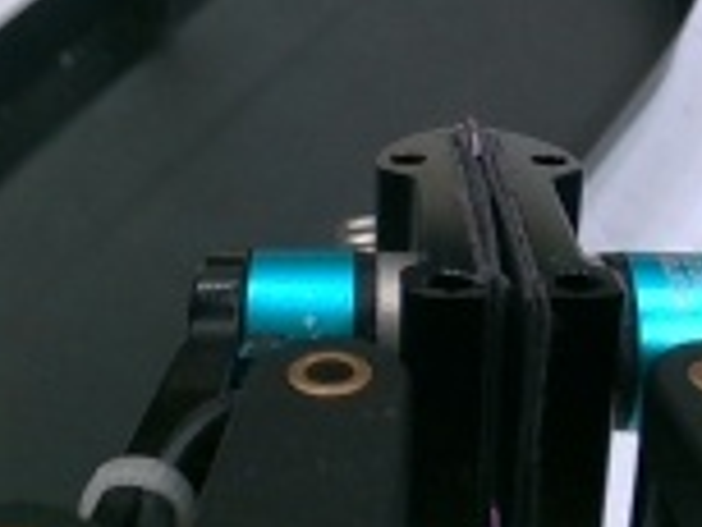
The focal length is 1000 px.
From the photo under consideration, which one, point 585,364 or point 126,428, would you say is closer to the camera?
point 585,364

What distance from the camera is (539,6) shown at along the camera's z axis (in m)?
0.322

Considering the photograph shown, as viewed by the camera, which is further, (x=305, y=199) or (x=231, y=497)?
(x=305, y=199)

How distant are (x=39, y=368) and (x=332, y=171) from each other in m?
0.098

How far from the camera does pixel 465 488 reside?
0.276 feet

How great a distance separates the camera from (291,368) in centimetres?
7.5

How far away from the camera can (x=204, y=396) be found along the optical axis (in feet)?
0.263

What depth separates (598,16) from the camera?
12.64 inches

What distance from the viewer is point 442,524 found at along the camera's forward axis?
0.279 feet

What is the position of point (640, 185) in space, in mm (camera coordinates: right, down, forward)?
(86, -23, 292)

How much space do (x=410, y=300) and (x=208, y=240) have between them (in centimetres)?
20.6

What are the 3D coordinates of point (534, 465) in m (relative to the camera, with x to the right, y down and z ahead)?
(0.015, 0.017, 0.085)

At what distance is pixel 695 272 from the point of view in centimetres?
8.6

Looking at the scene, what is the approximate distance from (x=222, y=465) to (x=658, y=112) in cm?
26.7

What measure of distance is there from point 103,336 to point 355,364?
0.207 meters

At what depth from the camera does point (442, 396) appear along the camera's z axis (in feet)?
0.272

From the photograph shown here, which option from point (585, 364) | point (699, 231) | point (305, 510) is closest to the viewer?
point (305, 510)

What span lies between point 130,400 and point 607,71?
0.576 ft

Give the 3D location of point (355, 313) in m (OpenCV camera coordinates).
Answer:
(0.000, 0.004, 0.087)

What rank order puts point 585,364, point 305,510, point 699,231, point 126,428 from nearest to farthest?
1. point 305,510
2. point 585,364
3. point 126,428
4. point 699,231

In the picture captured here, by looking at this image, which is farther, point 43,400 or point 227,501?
point 43,400

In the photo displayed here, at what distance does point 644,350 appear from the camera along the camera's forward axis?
0.273 feet
